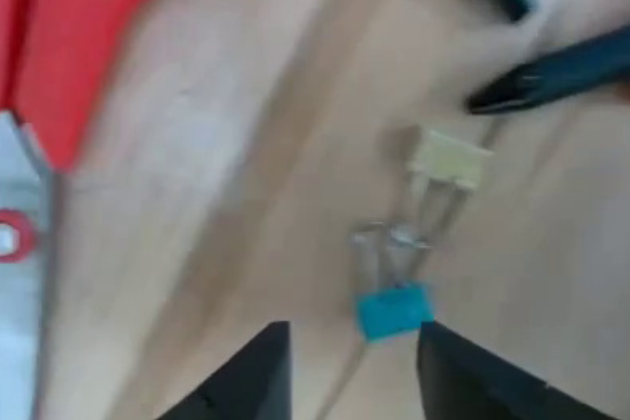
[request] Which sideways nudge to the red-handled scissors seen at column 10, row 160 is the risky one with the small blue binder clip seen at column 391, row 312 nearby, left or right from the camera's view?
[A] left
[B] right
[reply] [B]
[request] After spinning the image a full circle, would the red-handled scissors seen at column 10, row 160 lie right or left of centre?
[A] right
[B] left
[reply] [B]
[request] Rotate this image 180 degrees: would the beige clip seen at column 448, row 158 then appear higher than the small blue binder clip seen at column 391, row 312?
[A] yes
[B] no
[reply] [B]
